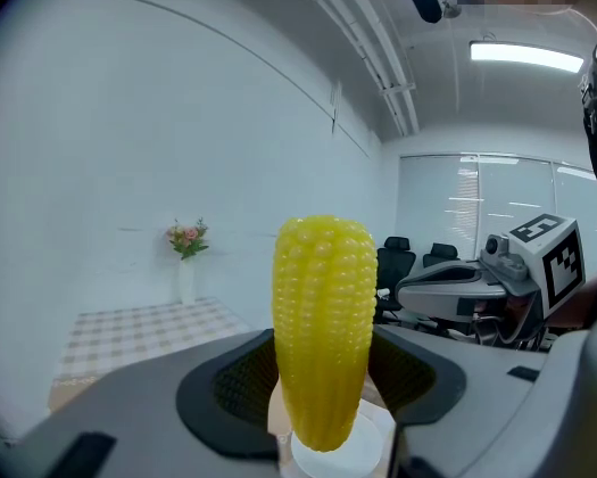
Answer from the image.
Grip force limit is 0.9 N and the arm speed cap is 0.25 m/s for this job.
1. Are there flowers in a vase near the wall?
Yes, there are flowers in a white vase by the wall.
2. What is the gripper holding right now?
A yellow corn cob
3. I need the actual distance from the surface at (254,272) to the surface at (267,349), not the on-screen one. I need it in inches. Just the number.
37.1
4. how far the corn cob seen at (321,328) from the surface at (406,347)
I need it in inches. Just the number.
1.8
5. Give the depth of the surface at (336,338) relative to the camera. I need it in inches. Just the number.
3.2
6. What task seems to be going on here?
Picking up or placing corn
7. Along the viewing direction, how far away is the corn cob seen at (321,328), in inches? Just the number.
3.3
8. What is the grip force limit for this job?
The grip force limit is 0.9 N.
